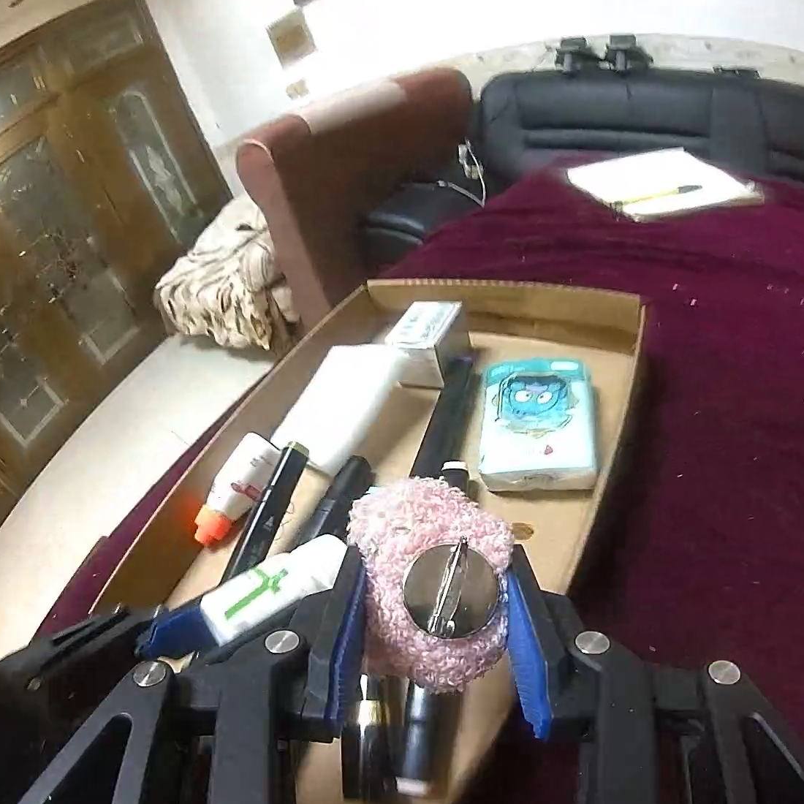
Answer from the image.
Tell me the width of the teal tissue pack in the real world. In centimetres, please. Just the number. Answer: 5.4
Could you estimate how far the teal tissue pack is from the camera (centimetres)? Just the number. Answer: 20.0
